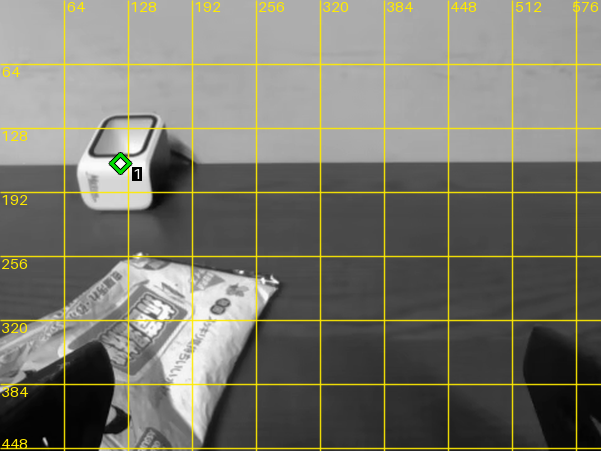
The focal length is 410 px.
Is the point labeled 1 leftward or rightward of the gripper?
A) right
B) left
B) left
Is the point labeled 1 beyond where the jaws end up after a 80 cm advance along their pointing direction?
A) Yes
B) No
B) No
